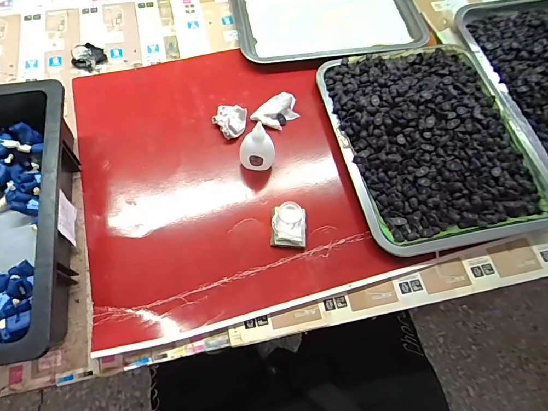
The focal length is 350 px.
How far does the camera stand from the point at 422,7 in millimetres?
629

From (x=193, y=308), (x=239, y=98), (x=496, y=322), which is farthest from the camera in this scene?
(x=496, y=322)

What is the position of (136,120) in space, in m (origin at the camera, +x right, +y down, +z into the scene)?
(-0.203, -0.126, 0.495)

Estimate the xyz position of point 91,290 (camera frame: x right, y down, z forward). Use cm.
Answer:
(-21.6, 10.0, 40.4)

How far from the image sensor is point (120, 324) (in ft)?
1.26

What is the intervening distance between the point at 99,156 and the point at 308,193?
0.29 m

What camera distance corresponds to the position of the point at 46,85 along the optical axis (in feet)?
1.31

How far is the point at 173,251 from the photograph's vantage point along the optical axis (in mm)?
430

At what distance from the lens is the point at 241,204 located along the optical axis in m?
0.46

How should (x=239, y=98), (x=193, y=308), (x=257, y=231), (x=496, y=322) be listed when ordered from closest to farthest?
(x=193, y=308) < (x=257, y=231) < (x=239, y=98) < (x=496, y=322)

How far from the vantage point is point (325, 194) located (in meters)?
0.48

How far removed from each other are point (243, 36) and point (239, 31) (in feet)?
0.04

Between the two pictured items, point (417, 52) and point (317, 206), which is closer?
point (317, 206)

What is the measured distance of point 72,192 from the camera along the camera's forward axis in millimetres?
441

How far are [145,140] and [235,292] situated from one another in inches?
9.83

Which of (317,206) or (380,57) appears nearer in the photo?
(317,206)

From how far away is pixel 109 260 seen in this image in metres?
0.42

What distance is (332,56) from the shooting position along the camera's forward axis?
0.55 metres

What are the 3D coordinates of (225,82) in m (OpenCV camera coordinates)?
(-0.077, -0.194, 0.535)

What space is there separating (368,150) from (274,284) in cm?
21.9

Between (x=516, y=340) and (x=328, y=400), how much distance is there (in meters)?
0.94

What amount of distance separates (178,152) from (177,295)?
0.638ft

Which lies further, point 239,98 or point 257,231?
point 239,98
